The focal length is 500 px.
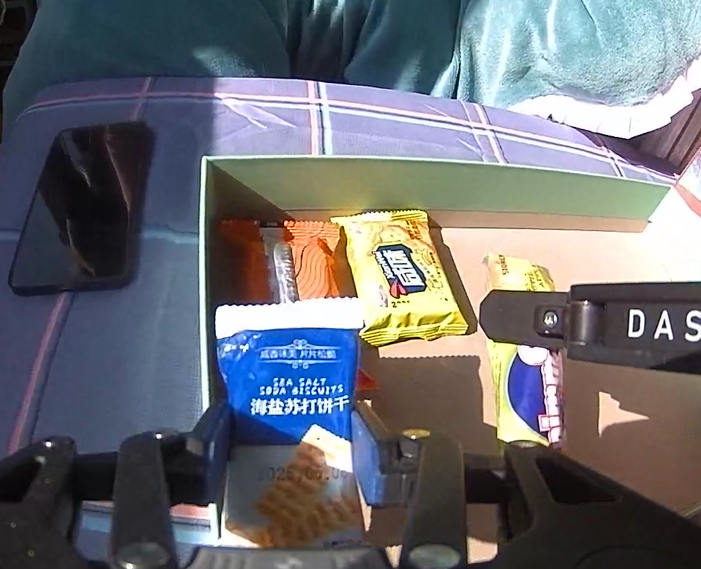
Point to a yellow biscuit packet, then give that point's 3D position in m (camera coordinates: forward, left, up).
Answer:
(405, 278), at (0.277, -0.031, 0.004)

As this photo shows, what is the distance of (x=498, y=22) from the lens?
17.99 inches

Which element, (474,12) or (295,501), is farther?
(474,12)

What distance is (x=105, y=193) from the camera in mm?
297

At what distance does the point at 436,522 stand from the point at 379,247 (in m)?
0.225

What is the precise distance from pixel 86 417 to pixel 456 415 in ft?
0.618

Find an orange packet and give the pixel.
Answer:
(281, 264)

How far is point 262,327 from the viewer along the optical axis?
0.479ft

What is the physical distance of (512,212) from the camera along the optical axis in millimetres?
344

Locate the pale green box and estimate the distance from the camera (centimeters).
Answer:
(415, 174), 30.0 centimeters

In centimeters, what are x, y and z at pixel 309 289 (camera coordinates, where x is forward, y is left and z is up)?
(25.5, 2.1, -0.3)

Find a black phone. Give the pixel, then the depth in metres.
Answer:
(84, 208), 0.286 metres

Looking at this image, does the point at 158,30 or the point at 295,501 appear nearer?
the point at 295,501

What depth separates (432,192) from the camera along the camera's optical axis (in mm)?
315

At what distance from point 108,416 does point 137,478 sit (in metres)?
0.162

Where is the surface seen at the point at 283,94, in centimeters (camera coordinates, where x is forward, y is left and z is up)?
(41.2, 5.6, 16.7)

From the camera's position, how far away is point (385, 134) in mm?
402

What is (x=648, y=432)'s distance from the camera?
0.882 feet

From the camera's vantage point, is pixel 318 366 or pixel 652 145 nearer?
pixel 318 366

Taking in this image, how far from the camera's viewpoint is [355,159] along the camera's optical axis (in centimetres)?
28.1

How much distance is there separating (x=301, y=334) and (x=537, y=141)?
39.4cm
